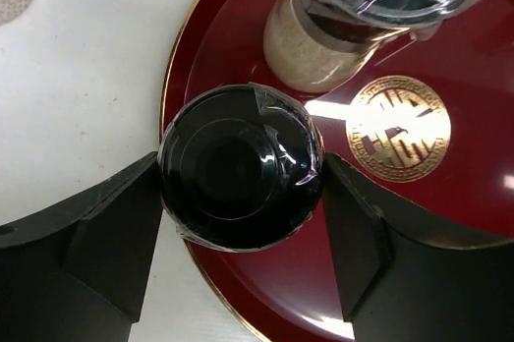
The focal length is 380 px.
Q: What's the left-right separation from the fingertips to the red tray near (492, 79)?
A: 16.7 cm to the right
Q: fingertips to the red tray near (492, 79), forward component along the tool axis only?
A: 10.5 cm
